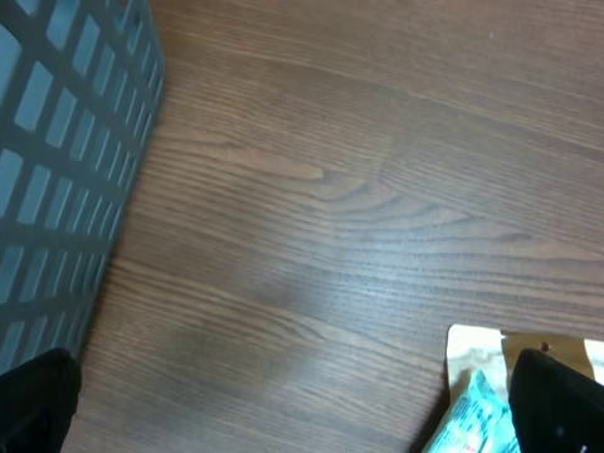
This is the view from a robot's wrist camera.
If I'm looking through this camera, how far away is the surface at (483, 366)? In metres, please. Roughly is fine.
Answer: 0.33 m
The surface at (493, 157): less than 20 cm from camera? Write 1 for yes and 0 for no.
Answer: 0
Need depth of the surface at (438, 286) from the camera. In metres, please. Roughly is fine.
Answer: 0.35 m
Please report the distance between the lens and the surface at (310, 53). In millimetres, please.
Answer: 373 mm
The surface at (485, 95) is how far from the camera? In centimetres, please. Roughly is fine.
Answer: 38 cm
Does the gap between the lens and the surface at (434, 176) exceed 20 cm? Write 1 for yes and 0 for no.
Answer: 1
